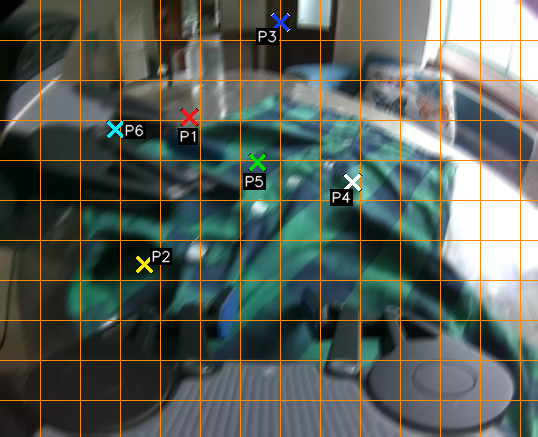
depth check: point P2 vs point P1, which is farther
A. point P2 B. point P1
B
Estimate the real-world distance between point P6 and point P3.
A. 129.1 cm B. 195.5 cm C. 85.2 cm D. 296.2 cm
D
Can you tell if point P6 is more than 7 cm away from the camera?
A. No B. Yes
B
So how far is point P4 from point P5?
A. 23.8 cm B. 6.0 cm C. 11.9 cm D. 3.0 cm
C
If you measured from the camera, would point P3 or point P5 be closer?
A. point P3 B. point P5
B
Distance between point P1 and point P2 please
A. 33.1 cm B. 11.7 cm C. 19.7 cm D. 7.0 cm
A
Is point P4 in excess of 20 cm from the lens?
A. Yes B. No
A
